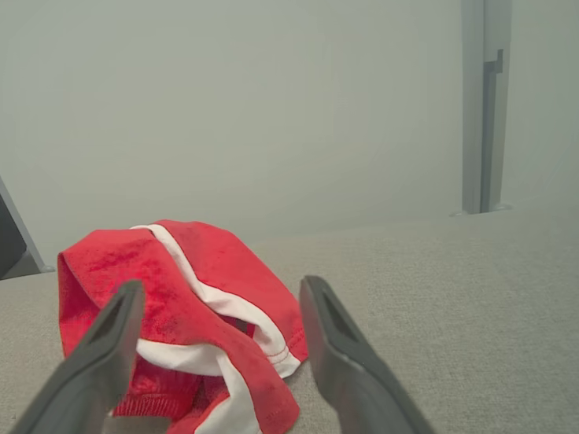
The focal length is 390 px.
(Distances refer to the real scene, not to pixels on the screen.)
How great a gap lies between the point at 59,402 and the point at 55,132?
84.8cm

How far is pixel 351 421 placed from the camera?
73 millimetres

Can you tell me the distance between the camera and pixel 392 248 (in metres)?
0.417

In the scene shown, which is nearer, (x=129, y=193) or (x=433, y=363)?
(x=433, y=363)

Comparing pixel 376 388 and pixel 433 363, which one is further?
pixel 433 363

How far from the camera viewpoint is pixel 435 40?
672mm

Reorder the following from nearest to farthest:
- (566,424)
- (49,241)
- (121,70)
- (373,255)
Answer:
1. (566,424)
2. (373,255)
3. (121,70)
4. (49,241)

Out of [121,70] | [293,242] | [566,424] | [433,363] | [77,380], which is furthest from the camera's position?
[121,70]

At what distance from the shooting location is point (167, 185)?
78.2 centimetres

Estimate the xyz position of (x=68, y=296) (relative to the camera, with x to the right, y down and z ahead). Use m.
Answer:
(-0.143, 0.051, 0.228)

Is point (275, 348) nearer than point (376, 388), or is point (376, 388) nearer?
point (376, 388)

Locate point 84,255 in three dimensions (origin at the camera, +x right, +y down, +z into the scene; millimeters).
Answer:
(-128, 24, 224)

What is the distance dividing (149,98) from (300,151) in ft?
0.986

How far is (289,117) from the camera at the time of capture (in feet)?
2.371

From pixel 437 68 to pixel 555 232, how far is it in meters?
0.379

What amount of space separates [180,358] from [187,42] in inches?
24.71

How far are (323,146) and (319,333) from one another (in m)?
0.669

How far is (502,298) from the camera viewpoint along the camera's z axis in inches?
12.27

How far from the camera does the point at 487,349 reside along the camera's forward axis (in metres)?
0.263

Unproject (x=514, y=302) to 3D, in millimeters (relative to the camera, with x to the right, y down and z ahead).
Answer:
(160, 63, 305)

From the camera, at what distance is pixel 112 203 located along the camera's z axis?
804 mm

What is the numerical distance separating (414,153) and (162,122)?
18.18 inches

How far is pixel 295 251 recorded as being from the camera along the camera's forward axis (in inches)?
17.37
